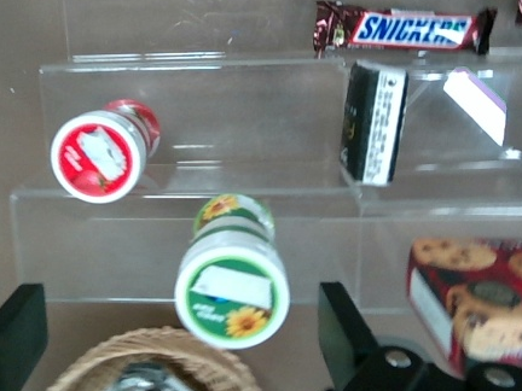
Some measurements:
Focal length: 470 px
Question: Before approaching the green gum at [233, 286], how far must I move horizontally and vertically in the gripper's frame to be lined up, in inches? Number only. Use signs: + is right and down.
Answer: [0.8, 1.2]

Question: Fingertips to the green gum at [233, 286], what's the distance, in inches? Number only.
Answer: 2.8

